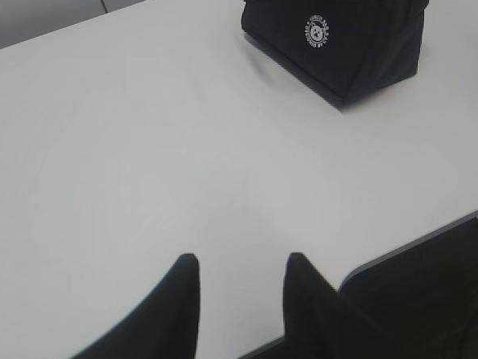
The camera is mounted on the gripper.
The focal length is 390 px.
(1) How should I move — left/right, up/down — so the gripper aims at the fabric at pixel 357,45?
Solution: right by 12.0 cm, then up by 5.6 cm
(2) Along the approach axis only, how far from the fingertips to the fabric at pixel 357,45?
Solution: approximately 32.4 cm
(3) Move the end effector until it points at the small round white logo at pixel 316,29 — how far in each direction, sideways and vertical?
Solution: right by 8.5 cm, then up by 7.1 cm
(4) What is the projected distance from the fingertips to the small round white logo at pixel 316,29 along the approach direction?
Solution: approximately 36.4 cm
